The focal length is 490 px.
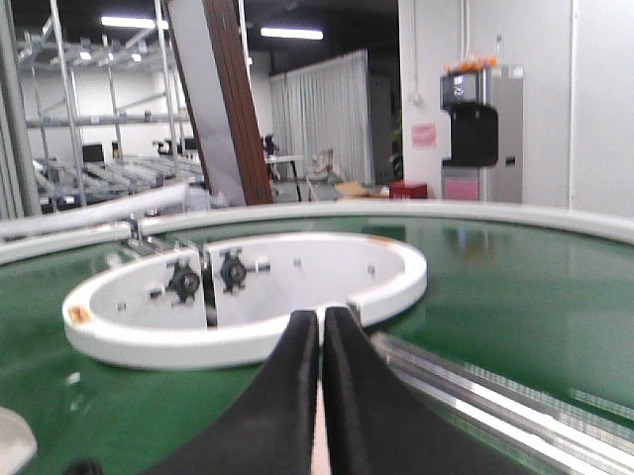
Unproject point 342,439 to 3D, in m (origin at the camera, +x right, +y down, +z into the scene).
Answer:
(0.004, 0.034, 0.076)

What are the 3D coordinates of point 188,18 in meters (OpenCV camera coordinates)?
(-0.534, -0.826, 2.014)

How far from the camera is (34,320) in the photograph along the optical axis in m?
0.826

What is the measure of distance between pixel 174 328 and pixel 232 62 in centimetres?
127.1

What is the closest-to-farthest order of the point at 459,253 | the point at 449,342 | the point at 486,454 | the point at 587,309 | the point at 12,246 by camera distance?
the point at 486,454
the point at 449,342
the point at 587,309
the point at 459,253
the point at 12,246

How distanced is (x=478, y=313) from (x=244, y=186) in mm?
1457

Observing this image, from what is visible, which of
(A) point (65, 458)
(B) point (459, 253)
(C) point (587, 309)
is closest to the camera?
(A) point (65, 458)

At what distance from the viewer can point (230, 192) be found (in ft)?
7.256

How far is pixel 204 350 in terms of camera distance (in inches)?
23.92

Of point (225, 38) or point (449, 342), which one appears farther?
point (225, 38)

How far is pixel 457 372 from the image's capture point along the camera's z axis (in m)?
0.574

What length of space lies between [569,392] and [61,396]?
0.565 meters

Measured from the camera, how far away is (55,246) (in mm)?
1348

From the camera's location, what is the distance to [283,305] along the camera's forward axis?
44.97 inches

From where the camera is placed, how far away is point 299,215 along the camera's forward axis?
167.2 centimetres

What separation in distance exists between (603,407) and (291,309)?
73.5 cm

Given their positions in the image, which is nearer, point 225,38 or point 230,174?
point 225,38

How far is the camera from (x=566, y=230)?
121.8 centimetres

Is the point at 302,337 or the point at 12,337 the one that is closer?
the point at 302,337

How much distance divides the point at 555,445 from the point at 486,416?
0.216ft

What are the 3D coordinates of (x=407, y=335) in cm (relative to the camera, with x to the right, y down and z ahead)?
(12.3, 16.2, 68.4)

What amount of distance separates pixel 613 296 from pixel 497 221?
0.622m

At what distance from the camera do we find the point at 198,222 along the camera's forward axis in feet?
5.240
